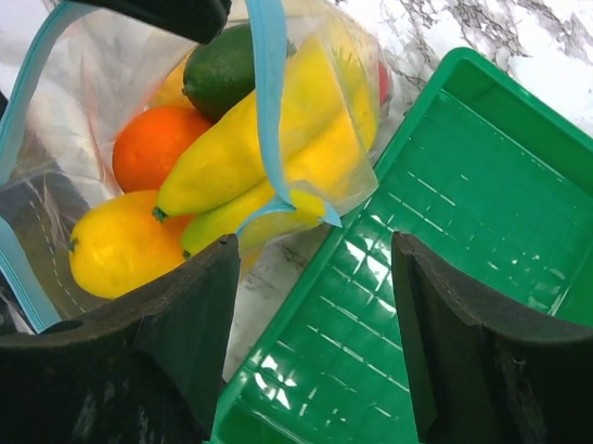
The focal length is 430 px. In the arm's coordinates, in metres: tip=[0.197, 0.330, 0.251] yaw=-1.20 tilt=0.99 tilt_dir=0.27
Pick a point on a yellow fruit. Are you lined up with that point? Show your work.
Yellow fruit: at (121, 249)
Going straight down, the gripper lands at: (289, 240)
Gap right in the image ≈ -0.085 m
Gap up in the image ≈ -0.003 m
Image right, in the arm's axes = (cos(yaw), sin(yaw)) = (cos(-1.20), sin(-1.20)) = (0.362, -0.932)
Image up, in the arm's axes = (-sin(yaw), cos(yaw)) = (0.932, 0.362)
Move = gap right * image right + gap up * image up = -0.085 * (0.362, -0.932) + (-0.003) * (0.932, 0.362) = (-0.034, 0.078) m
New position = tip + move = (0.197, 0.330) + (-0.034, 0.078) = (0.163, 0.408) m
Length of the move = sqrt((-0.034)^2 + 0.078^2) = 0.085 m
Lined up (within 0.02 m)? 0.085 >= 0.02, so no
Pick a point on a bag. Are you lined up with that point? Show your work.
Bag: at (93, 69)
Going straight down, the gripper lands at: (289, 240)
Gap right in the image ≈ -0.172 m
Gap up in the image ≈ 0.150 m
Image right, in the arm's axes = (cos(yaw), sin(yaw)) = (cos(-1.20), sin(-1.20)) = (0.362, -0.932)
Image up, in the arm's axes = (-sin(yaw), cos(yaw)) = (0.932, 0.362)
Move = gap right * image right + gap up * image up = -0.172 * (0.362, -0.932) + 0.150 * (0.932, 0.362) = (0.078, 0.215) m
New position = tip + move = (0.197, 0.330) + (0.078, 0.215) = (0.275, 0.545) m
Length of the move = sqrt(0.078^2 + 0.215^2) = 0.229 m
Lined up (within 0.02 m)? 0.229 >= 0.02, so no
